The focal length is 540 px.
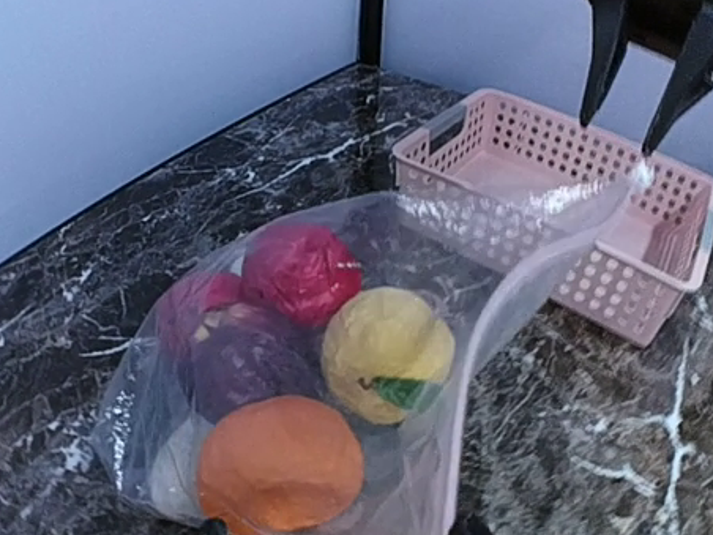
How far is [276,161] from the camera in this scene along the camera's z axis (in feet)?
2.039

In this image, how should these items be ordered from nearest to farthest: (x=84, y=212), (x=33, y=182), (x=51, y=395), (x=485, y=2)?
(x=51, y=395), (x=33, y=182), (x=84, y=212), (x=485, y=2)

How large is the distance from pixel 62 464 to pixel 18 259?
25.2 cm

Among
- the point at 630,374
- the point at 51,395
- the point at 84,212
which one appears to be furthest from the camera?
the point at 84,212

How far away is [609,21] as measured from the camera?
22.7 centimetres

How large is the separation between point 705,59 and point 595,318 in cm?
27.2

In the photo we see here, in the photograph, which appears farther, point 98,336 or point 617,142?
point 617,142

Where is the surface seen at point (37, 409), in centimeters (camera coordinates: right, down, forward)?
(-24.4, 11.1, 35.7)

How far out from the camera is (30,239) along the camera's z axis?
20.58 inches

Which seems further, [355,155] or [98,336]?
[355,155]

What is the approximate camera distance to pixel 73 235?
0.510m

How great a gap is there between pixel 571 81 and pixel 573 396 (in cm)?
54.7

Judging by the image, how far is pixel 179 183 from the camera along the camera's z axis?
58.3cm

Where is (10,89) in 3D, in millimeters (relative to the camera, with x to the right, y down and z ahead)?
(-338, -174, 434)

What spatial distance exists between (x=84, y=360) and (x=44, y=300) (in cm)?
9.1

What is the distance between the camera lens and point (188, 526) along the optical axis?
0.306m

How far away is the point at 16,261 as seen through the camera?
1.566 ft

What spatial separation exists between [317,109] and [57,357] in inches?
18.93

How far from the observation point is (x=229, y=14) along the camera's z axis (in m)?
0.635

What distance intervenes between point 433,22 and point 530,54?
0.573ft

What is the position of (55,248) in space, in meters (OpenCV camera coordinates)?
(-0.306, -0.018, 0.494)

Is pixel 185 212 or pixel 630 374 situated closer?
pixel 630 374

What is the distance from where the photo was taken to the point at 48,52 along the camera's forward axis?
0.453 m
